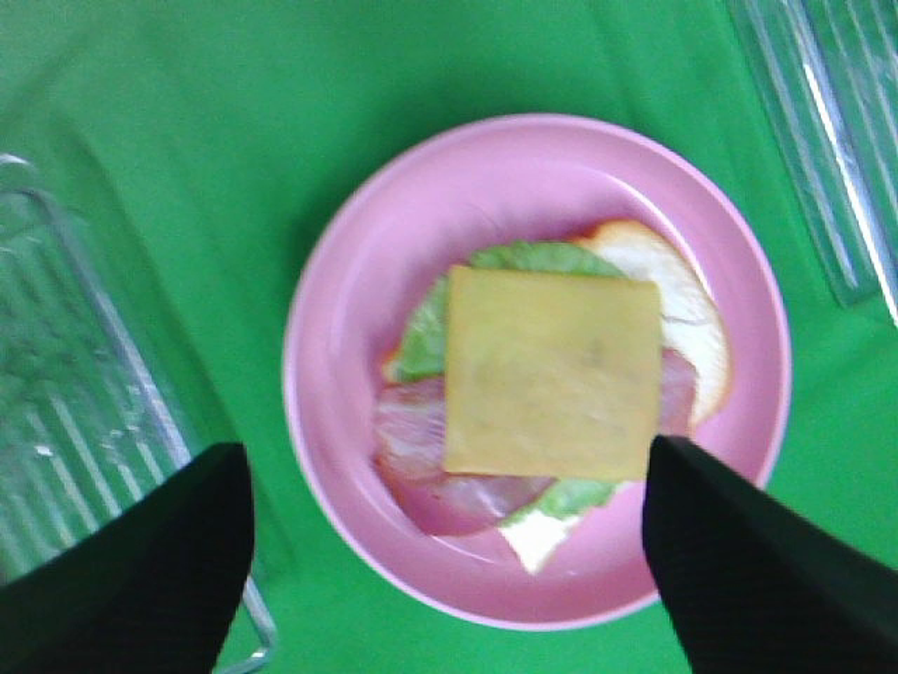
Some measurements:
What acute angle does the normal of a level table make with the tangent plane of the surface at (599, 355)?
Roughly 86 deg.
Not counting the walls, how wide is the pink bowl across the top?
Roughly 20cm.
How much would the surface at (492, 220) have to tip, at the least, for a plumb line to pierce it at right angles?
Roughly 7 deg.
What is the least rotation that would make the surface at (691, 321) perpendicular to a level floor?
Roughly 88 deg.
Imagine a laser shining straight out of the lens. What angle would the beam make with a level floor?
Roughly 80 deg.
